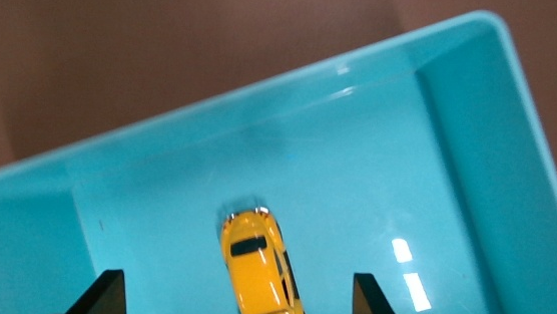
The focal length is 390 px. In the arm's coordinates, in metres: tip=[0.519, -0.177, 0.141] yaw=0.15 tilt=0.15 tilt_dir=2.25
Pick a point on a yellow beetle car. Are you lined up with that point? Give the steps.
Yellow beetle car: pixel (252, 249)
Going straight down, the gripper lands at: (264, 221)
Error right in the picture ~ -0.008 m
Error up in the picture ~ -0.018 m
Picture right, in the arm's axes = (cos(yaw), sin(yaw)) = (cos(0.15), sin(0.15)) = (0.989, 0.149)
Picture up, in the arm's axes = (-sin(yaw), cos(yaw)) = (-0.149, 0.989)
Move = error right * picture right + error up * picture up = -0.008 * (0.989, 0.149) + (-0.018) * (-0.149, 0.989) = (-0.005, -0.019) m
Goal = tip + move = (0.519, -0.177) + (-0.005, -0.019) = (0.514, -0.196) m
Distance to move = sqrt((-0.005)**2 + (-0.019)**2) = 0.01965 m
Lined up (within 0.02 m)? 0.01965 < 0.02, so yes
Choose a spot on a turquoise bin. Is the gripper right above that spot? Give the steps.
Turquoise bin: pixel (396, 153)
Going straight down, the gripper lands at: (264, 221)
Error right in the picture ~ 0.101 m
Error up in the picture ~ 0.048 m
Picture right, in the arm's axes = (cos(yaw), sin(yaw)) = (cos(0.15), sin(0.15)) = (0.989, 0.149)
Picture up, in the arm's axes = (-sin(yaw), cos(yaw)) = (-0.149, 0.989)
Move = error right * picture right + error up * picture up = 0.101 * (0.989, 0.149) + 0.048 * (-0.149, 0.989) = (0.093, 0.063) m
Goal = tip + move = (0.519, -0.177) + (0.093, 0.063) = (0.612, -0.114) m
Distance to move = sqrt(0.093**2 + 0.063**2) = 0.112 m
Lined up (within 0.02 m)? 0.112 >= 0.02, so no
